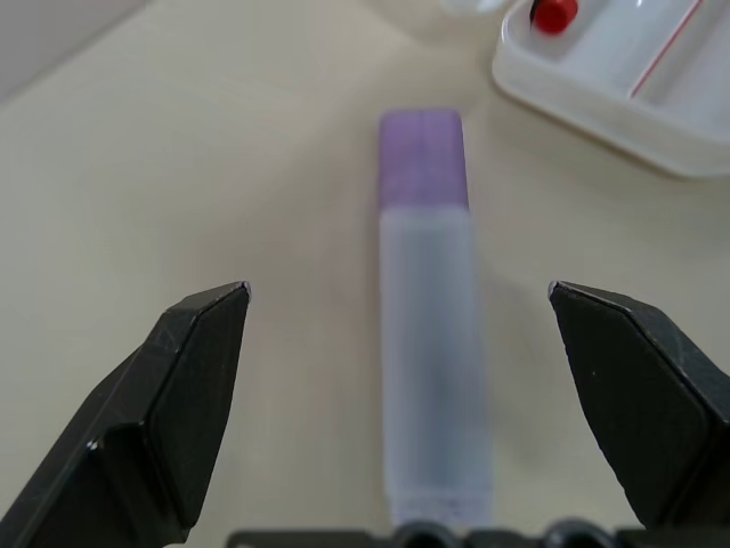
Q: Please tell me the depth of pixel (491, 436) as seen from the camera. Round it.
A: 11cm
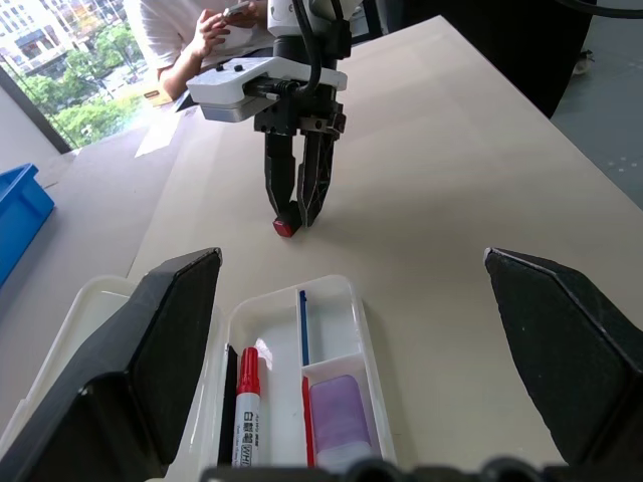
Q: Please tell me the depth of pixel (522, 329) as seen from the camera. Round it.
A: 9cm
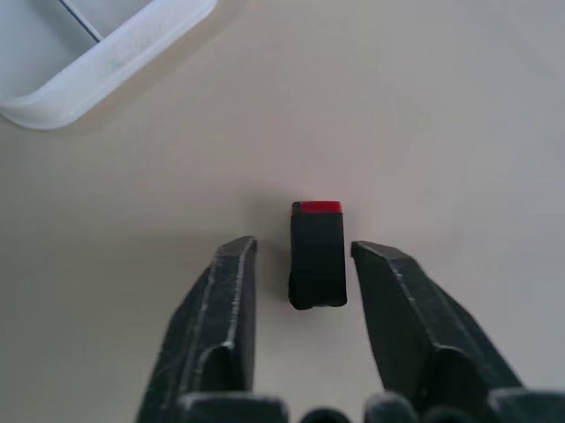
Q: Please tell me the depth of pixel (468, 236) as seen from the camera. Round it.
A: 11cm
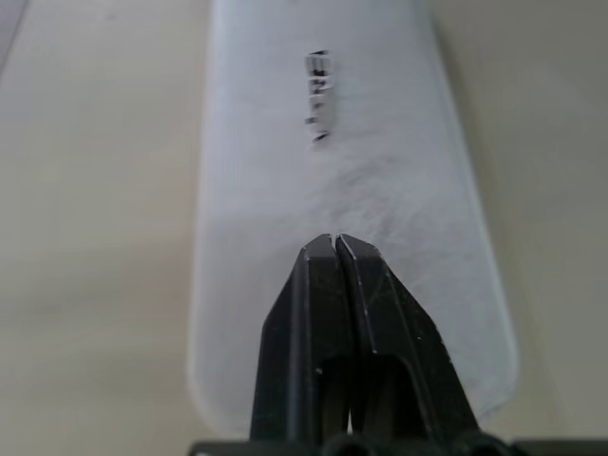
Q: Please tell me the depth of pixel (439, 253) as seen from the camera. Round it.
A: 10cm
